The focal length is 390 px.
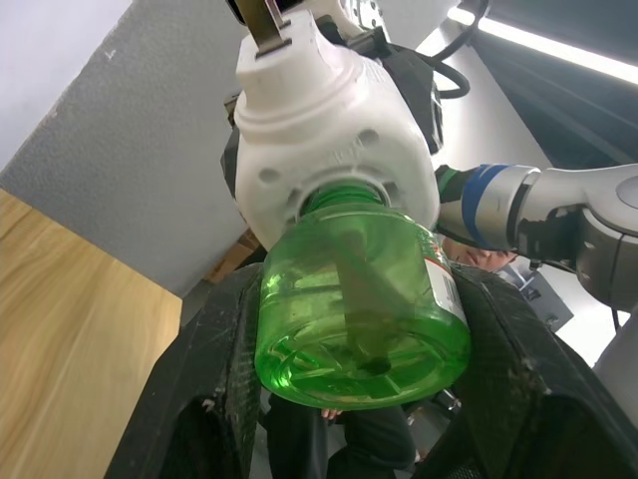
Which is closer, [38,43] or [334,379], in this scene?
[334,379]

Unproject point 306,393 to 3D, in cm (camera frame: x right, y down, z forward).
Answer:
(-0.2, 3.4, 8.3)

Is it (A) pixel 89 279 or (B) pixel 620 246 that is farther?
(A) pixel 89 279

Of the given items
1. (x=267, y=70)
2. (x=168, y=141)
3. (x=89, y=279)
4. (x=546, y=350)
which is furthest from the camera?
(x=168, y=141)

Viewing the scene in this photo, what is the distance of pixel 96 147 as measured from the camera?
0.654 metres

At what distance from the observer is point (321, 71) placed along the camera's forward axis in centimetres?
9.0

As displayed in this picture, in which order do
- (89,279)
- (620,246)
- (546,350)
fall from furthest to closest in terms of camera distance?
(89,279), (620,246), (546,350)

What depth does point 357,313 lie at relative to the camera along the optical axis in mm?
68

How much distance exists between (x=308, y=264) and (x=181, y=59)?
67.0cm

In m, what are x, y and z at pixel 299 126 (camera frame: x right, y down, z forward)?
(-0.004, -0.024, 0.090)

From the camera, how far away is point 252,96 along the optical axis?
0.093m

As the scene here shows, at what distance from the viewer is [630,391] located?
203mm

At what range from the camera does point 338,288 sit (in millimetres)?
73

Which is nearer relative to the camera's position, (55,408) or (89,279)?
(55,408)

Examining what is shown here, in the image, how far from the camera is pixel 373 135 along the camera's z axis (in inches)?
3.67

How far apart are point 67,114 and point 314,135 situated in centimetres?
65.5

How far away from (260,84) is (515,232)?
25.2cm

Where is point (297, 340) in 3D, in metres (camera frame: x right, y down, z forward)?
(-0.003, 0.019, 0.071)

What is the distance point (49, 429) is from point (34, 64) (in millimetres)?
403

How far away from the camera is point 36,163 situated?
0.616 meters

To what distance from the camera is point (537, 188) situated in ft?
0.895

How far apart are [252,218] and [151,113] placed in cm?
64.8

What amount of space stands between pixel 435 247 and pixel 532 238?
0.755 ft
